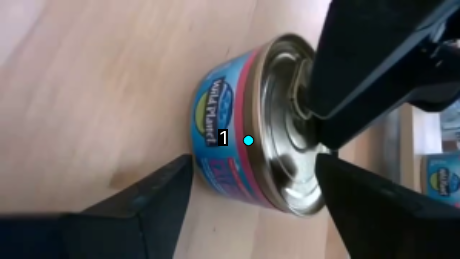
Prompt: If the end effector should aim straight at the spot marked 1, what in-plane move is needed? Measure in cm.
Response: left 0.3 centimeters, up 1.9 centimeters

